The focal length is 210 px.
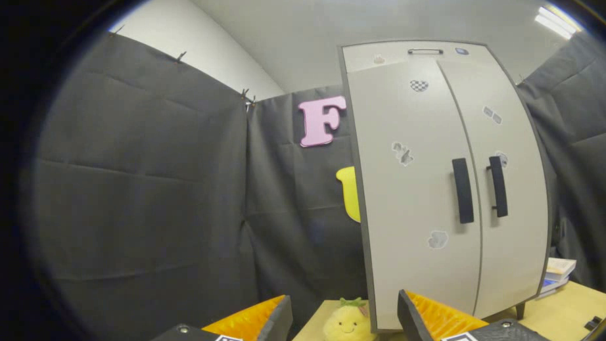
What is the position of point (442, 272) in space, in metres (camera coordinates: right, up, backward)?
(0.315, -0.269, -0.354)

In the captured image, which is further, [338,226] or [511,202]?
[338,226]

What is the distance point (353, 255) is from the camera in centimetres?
105.3

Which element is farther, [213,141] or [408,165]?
[213,141]

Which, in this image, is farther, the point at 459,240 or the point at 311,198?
the point at 311,198

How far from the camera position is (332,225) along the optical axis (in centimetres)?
111.9

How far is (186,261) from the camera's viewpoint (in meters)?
0.691

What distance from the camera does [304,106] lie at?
1.349 meters

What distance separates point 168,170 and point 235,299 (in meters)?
0.751

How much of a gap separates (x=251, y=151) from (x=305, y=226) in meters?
0.628

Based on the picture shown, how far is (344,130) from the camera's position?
1.246 m

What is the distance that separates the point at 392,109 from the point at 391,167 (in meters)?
0.187

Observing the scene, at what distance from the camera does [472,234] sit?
0.340 metres

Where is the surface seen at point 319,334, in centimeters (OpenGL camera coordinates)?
(2.5, -75.5, -61.6)

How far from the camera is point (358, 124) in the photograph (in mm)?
555

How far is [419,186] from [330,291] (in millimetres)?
985

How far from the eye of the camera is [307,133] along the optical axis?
1299 mm
